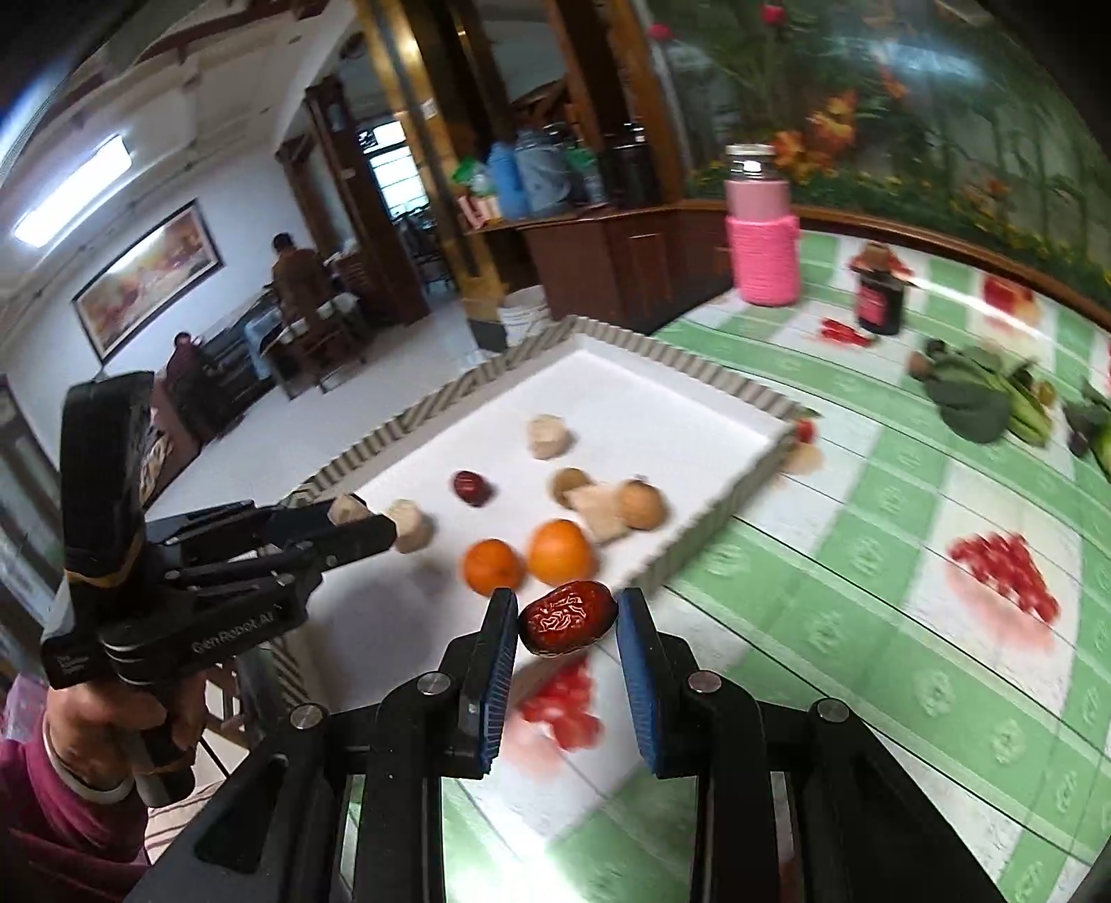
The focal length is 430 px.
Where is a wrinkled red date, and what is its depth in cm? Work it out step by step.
Location: (568, 615)
Opposite edges: (525, 644), (611, 594)
Apparent size = sqrt((611 - 525)**2 + (644 - 594)**2) = 99 px
True size ~ 2.7 cm
Distance = focal length * true size / apparent size = 430 * 2.7 / 99 = 11.7 cm
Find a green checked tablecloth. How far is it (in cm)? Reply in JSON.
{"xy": [869, 660], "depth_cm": 14.9}
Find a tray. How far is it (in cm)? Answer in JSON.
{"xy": [625, 403], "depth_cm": 31.8}
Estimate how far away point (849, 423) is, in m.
0.26
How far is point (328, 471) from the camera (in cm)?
29.3
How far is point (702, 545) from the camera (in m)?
0.22
